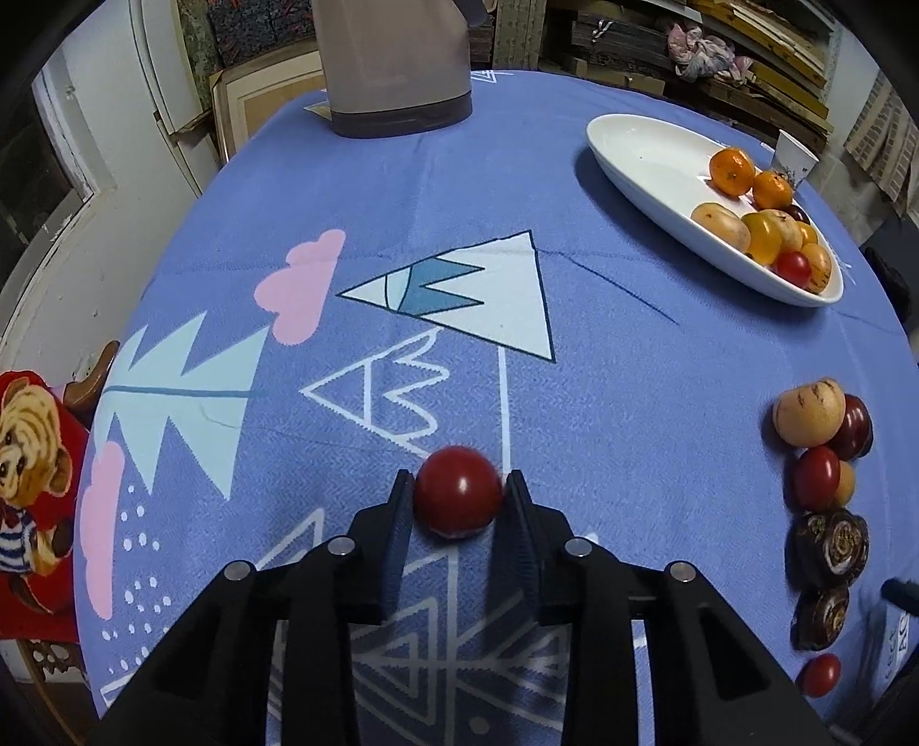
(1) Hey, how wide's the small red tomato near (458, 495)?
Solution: 0.029 metres
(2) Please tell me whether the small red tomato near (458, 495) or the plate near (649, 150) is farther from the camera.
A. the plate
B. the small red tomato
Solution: A.
